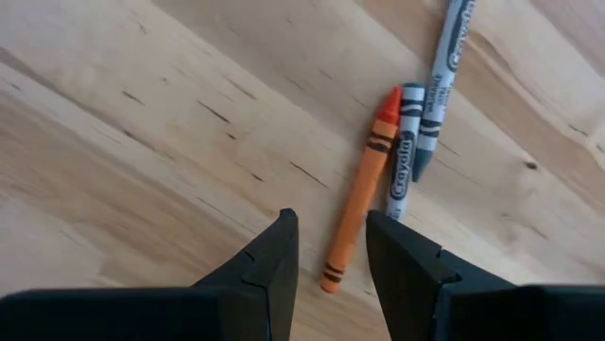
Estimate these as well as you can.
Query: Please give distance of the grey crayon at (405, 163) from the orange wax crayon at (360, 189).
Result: 0.8 inches
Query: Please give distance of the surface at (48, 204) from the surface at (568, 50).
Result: 8.8 inches
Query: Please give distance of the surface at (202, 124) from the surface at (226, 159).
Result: 0.6 inches
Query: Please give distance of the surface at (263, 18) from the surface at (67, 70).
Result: 2.9 inches
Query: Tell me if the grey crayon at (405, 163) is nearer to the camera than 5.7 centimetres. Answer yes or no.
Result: No
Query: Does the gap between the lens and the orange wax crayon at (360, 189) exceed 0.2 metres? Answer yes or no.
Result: No
